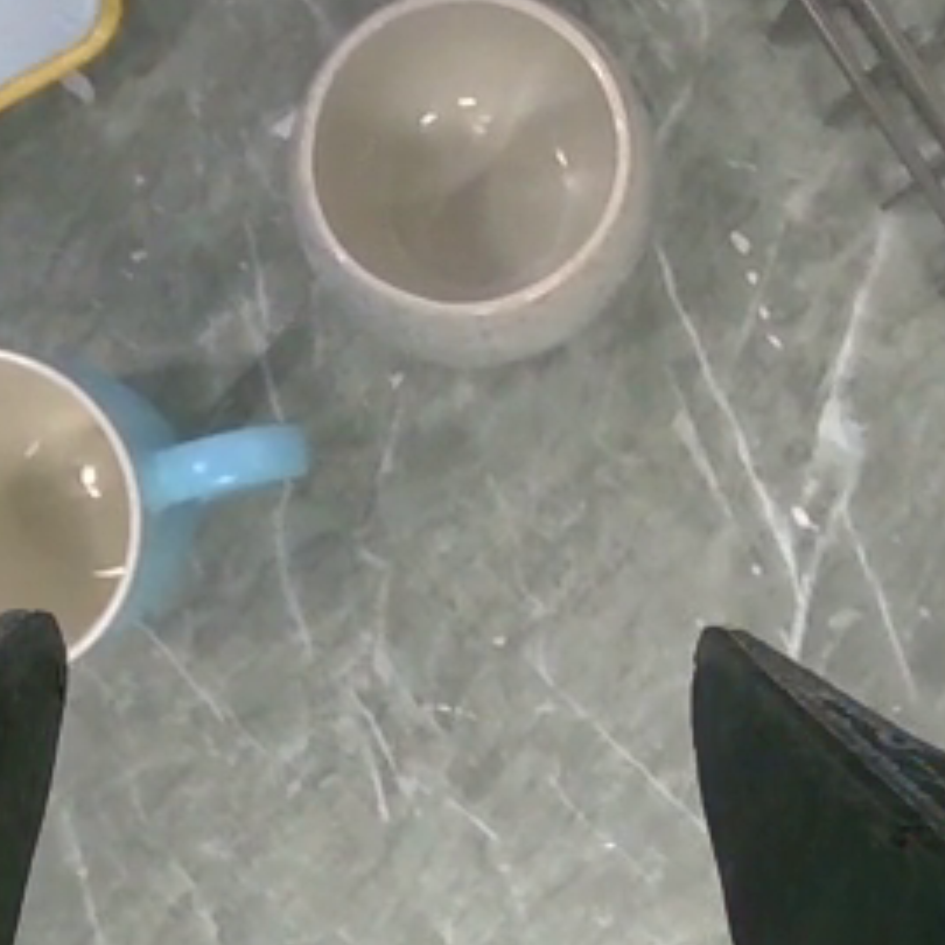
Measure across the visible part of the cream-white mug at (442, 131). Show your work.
Physical size ≈ 8.2 cm
Edges: (306, 247), (573, 21)
Size in the image = √((573 - 306)² + (247 - 21)²) = 350 px
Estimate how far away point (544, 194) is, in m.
0.39
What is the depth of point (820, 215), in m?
0.40
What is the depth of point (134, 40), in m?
0.42
